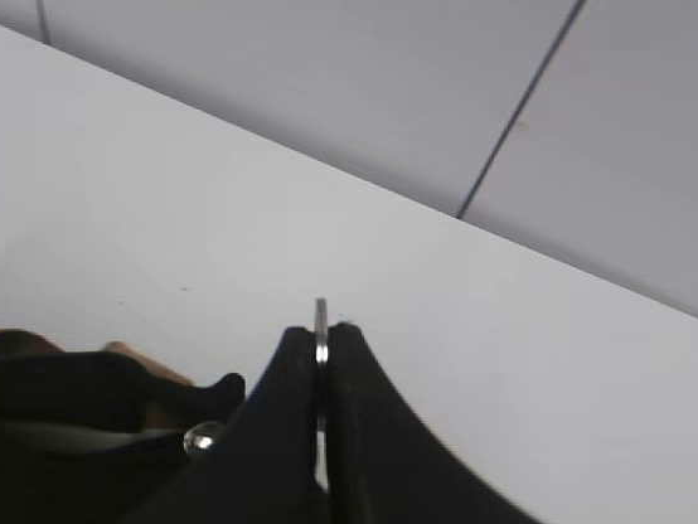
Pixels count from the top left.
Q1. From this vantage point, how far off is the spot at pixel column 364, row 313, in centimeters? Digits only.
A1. 41.0

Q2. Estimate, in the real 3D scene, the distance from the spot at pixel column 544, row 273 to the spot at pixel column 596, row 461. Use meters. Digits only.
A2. 0.135

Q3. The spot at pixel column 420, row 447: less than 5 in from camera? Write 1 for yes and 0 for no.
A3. 1

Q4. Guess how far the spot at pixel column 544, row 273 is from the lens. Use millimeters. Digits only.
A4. 460

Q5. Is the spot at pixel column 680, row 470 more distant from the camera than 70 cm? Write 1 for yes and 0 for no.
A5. 0

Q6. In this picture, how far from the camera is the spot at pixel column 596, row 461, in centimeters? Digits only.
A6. 38.5

